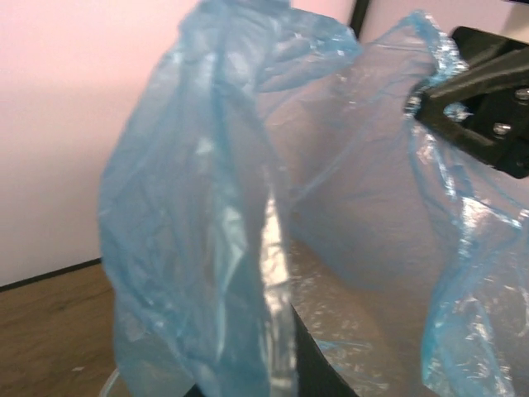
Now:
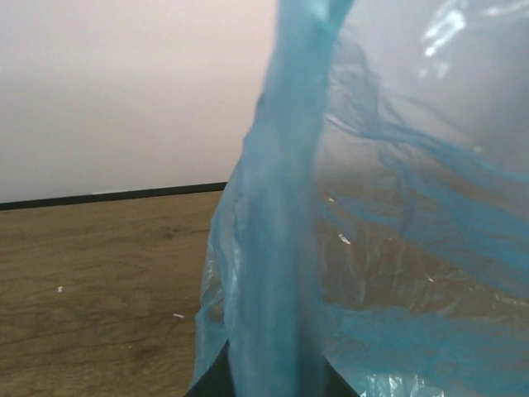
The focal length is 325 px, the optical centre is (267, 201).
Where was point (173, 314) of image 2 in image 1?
[72, 370]
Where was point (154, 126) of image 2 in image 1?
[35, 219]
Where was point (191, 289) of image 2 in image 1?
[87, 344]
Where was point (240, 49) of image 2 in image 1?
[97, 150]
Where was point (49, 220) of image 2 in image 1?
out of view
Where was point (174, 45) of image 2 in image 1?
[43, 155]
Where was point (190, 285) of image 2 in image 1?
[86, 342]
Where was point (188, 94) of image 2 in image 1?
[61, 189]
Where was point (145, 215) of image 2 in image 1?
[36, 297]
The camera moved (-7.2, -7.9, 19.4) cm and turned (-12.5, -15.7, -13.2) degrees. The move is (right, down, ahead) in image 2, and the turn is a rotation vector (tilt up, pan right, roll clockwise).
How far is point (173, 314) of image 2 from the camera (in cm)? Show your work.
Match in image 1: (72, 370)
Lens distortion: small
With the camera's turn undone = (72, 370) rotated by (12.5, 15.7, 13.2) degrees = (167, 244)
Parallax in y = 244 - 314 = -70 px
Pixels from centre = 244 - 201 = 43 px
Depth = (focal length × move down - pixels from centre × move ahead) / parallax = (325 × (-7.9) - 43 × 19.4) / (-70) = (-2567.5 - 834.2) / (-70) = -3401.7 / (-70) = 48.6 cm
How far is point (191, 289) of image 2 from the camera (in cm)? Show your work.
Match in image 1: (87, 344)
Lens distortion: small
With the camera's turn undone = (87, 344) rotated by (12.5, 15.7, 13.2) degrees = (181, 228)
Parallax in y = 228 - 289 = -61 px
Pixels from centre = 228 - 201 = 27 px
Depth = (focal length × move down - pixels from centre × move ahead) / parallax = (325 × (-7.9) - 27 × 19.4) / (-61) = (-2567.5 - 523.8) / (-61) = -3091.3 / (-61) = 50.7 cm
